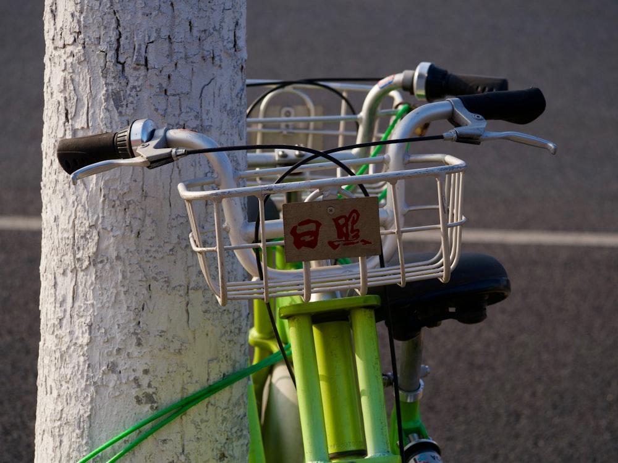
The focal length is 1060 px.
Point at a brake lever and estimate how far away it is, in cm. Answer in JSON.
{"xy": [143, 158], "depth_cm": 123.9}
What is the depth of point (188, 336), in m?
1.43
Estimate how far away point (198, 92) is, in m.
1.41
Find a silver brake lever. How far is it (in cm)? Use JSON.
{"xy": [107, 167], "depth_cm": 124.2}
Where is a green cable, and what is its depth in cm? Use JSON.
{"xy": [385, 137], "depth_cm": 164.9}
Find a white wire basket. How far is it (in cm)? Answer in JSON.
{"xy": [398, 226], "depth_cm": 124.0}
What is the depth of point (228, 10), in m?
1.42
